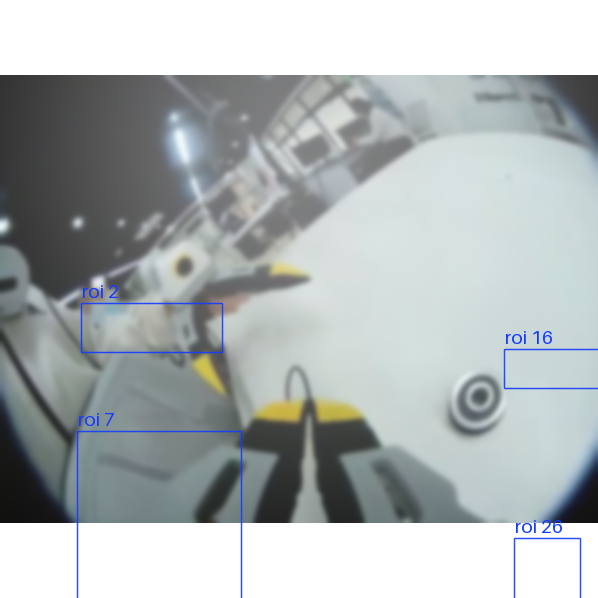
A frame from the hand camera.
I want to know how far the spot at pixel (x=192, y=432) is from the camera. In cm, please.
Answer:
17.8 cm
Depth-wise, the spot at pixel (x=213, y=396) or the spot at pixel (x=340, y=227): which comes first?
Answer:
the spot at pixel (x=213, y=396)
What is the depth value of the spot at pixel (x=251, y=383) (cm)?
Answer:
25.7 cm
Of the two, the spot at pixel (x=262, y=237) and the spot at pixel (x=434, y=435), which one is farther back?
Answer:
the spot at pixel (x=262, y=237)
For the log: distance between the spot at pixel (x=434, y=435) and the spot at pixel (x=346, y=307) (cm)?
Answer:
17.5 cm
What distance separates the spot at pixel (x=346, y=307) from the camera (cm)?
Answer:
24.5 cm
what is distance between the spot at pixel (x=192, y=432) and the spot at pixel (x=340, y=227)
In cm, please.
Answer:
45.5 cm
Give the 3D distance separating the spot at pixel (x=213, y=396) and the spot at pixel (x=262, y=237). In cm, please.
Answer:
396.8 cm
